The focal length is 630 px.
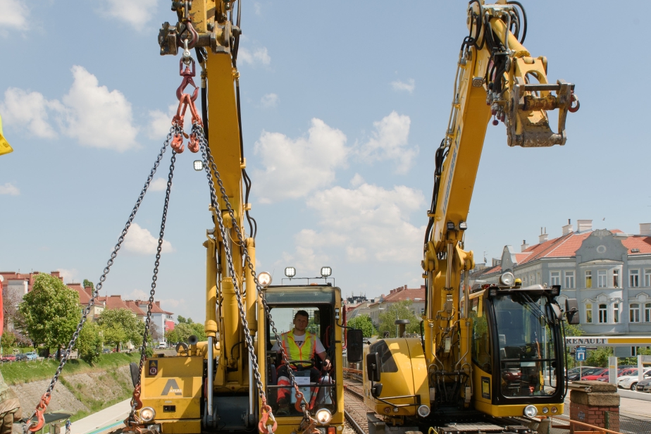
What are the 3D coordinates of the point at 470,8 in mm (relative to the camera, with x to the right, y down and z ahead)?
(2282, -3322, 10547)

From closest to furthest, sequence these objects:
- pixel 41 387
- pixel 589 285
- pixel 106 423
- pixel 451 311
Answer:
pixel 451 311 < pixel 106 423 < pixel 41 387 < pixel 589 285

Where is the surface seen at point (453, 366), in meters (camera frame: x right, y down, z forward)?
(2.19, 2.60, 11.23)

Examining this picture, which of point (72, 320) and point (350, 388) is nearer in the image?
point (350, 388)

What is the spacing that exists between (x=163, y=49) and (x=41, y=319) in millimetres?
45140

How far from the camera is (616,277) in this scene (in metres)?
57.3

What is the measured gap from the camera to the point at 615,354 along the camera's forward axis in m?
53.2

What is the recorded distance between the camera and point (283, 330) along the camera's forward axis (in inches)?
344

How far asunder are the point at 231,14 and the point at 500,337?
624cm

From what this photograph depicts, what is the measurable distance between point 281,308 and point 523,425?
4405 mm

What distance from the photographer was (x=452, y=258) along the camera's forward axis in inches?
437

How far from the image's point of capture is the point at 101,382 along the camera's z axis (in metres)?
44.7

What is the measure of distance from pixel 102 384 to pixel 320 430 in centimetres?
4207

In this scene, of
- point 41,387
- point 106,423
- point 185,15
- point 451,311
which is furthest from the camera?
point 41,387

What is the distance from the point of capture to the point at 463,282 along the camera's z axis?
35.7ft

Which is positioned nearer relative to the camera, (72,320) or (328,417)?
(328,417)

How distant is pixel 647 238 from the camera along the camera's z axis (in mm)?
59670

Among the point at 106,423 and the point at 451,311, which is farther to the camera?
the point at 106,423

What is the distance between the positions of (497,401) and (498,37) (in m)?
5.44

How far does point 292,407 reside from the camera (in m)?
8.18

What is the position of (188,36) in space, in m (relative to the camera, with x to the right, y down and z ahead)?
(-1.42, -1.85, 6.47)

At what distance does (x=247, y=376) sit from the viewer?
9019 millimetres

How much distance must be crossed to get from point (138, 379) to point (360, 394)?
20.8m
